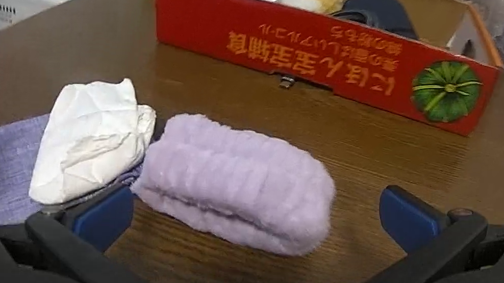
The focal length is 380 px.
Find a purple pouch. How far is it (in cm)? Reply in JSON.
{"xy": [244, 187], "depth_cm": 16.4}
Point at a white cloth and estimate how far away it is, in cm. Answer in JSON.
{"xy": [99, 131], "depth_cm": 22.4}
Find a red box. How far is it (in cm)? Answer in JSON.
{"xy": [425, 81], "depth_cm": 29.1}
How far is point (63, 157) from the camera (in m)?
0.201
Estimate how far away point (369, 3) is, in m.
0.384
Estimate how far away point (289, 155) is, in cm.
18.1
